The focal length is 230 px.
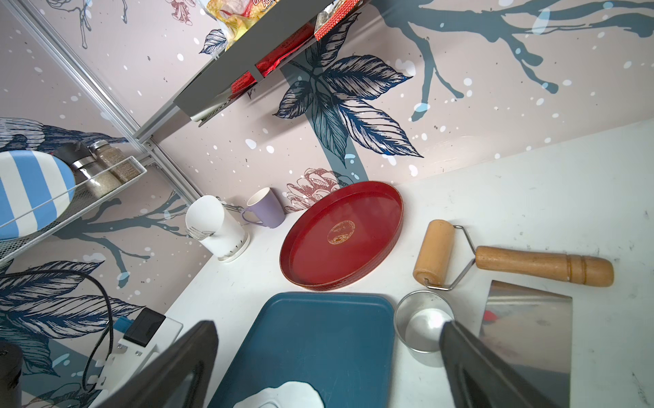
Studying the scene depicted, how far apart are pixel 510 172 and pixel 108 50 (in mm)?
986

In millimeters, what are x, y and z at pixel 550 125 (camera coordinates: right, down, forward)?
(408, -130, 420)

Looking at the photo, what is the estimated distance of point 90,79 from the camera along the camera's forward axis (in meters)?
0.651

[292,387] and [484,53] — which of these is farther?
[484,53]

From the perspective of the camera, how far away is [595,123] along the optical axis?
395 millimetres

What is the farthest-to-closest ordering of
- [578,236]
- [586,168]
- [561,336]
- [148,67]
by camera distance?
[148,67] → [586,168] → [578,236] → [561,336]

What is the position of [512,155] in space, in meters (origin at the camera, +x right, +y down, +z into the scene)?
(0.359, -0.083, 0.446)

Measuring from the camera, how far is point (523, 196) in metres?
0.367

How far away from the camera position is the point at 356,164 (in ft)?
1.955

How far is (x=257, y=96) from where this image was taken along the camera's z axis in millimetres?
577

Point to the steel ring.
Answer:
(423, 321)

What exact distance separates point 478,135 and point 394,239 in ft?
0.900

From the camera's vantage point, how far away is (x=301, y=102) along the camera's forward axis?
55.3cm

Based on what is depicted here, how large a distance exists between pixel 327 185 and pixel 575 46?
1.736 ft

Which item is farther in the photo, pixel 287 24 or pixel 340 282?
pixel 340 282

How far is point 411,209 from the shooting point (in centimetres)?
47.4

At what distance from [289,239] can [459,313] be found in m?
0.405

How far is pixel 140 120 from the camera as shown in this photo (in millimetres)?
710

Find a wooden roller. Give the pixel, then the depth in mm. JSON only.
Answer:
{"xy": [434, 252], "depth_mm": 323}
